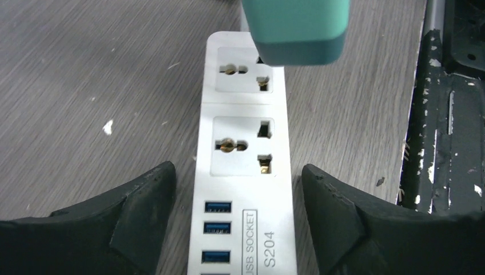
Q: Before grasping the plug, does the gripper need to go left?
A: no
Q: what's the side-to-side gap from the fingers to the strip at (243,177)
Use cm.
A: 0.3 centimeters right
